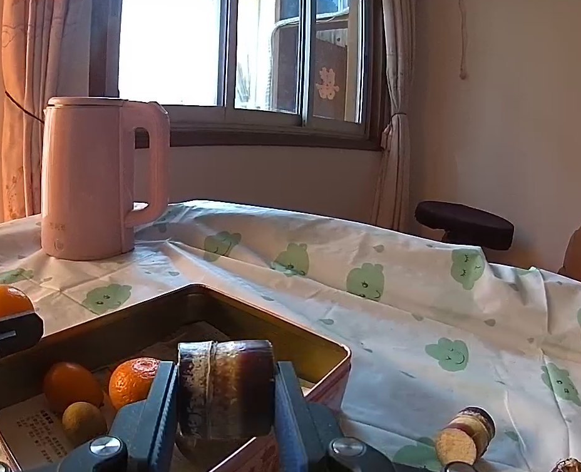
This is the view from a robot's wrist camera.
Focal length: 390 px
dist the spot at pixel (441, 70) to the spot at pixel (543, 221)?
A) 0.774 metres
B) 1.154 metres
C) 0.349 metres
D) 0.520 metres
B)
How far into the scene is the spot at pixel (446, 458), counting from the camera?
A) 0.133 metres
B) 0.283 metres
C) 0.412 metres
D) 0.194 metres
D)
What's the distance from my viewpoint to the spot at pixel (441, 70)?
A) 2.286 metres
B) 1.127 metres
A)
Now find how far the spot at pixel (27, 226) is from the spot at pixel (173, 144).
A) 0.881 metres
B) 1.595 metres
A)
